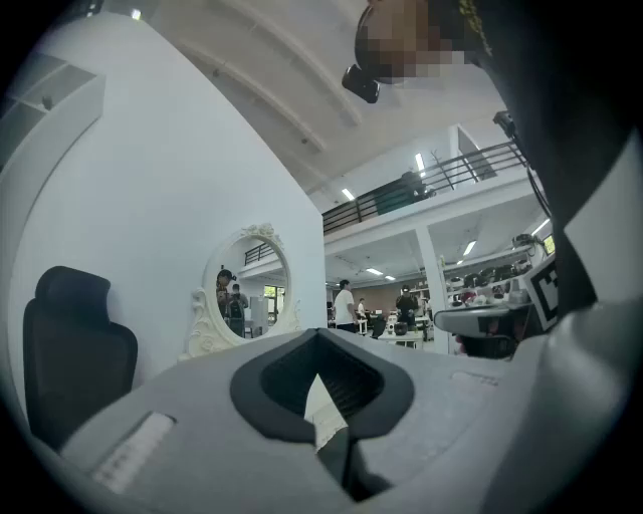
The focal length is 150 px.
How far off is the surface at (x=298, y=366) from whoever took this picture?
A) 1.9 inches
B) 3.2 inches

B

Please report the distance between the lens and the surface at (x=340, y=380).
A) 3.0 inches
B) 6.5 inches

A

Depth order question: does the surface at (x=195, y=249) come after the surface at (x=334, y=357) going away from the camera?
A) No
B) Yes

B

